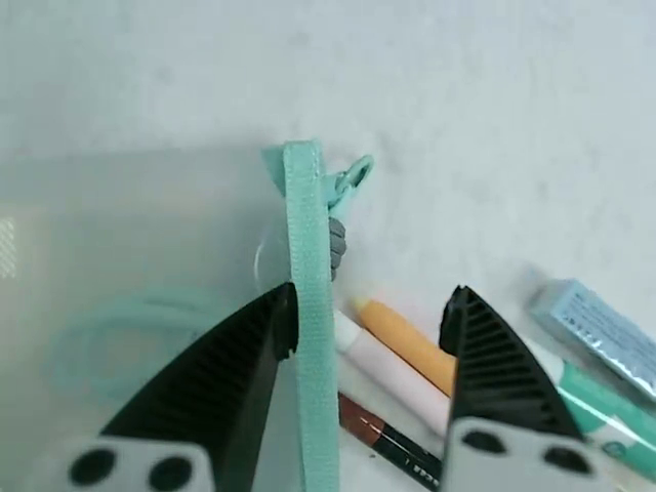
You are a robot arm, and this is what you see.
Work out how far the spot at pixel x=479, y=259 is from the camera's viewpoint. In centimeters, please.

18.1 cm from the camera.

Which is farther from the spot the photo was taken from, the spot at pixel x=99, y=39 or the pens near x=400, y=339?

The spot at pixel x=99, y=39 is further away.

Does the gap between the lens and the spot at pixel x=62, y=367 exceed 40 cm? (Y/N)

N

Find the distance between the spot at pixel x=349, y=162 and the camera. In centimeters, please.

Close to 19.2 cm.

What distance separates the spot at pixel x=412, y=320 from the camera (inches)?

Approximately 7.0 in.

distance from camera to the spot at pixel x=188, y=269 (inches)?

Its depth is about 7.2 in.

